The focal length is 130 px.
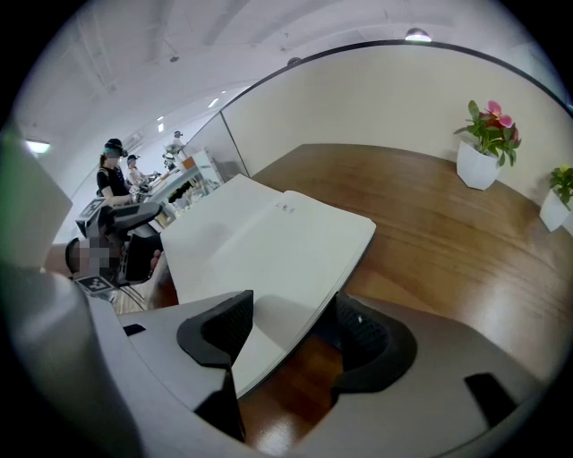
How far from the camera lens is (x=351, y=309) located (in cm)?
7.0

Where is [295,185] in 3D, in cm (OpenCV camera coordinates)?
(0.3, -7.6, 24.6)

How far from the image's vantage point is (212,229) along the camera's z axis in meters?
0.16

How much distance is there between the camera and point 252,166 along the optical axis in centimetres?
75.7

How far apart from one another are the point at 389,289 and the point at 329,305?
0.176 feet

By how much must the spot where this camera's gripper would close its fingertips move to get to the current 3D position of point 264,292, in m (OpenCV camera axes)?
(-0.018, 0.005, 0.003)

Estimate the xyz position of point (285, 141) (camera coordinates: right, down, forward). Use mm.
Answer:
(-32, -333, 481)

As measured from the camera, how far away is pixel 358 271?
0.11 m

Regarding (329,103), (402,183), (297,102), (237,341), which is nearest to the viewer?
(237,341)

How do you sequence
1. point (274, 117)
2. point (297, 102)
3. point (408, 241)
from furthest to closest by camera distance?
point (274, 117), point (297, 102), point (408, 241)

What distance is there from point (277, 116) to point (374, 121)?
339 millimetres

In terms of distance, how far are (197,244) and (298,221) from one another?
5.11 inches

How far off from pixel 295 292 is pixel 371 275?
0.227 ft

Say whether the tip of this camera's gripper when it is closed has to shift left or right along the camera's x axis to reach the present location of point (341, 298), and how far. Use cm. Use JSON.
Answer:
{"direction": "right", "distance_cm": 4.0}

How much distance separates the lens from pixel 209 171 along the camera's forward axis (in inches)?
30.87

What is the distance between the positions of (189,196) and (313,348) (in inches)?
40.89

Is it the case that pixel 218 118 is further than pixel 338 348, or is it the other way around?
pixel 218 118

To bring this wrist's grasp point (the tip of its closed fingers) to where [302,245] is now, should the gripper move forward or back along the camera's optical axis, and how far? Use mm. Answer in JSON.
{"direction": "forward", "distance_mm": 27}

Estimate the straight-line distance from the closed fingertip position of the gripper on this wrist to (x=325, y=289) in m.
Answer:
0.04

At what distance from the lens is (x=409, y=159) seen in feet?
0.71

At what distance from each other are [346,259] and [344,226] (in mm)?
38

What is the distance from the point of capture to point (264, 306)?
11.1 centimetres

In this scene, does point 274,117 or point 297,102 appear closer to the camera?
point 297,102

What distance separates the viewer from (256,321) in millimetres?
106

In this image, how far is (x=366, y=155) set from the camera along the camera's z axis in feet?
0.87

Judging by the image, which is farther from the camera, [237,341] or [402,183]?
[402,183]

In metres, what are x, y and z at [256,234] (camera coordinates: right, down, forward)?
(-0.039, 0.009, 0.139)
